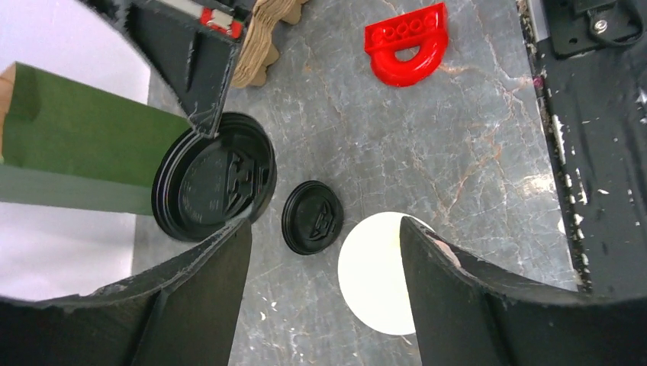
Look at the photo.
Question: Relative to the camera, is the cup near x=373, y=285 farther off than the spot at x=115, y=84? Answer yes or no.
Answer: No.

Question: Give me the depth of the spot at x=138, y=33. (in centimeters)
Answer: 18.8 cm.

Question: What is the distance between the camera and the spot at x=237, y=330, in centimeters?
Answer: 46.1 cm.

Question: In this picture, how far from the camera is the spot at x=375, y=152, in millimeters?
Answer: 393 mm.

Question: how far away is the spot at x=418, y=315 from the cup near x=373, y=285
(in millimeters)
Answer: 137 mm.

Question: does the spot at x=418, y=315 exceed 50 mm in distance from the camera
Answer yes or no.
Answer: Yes.

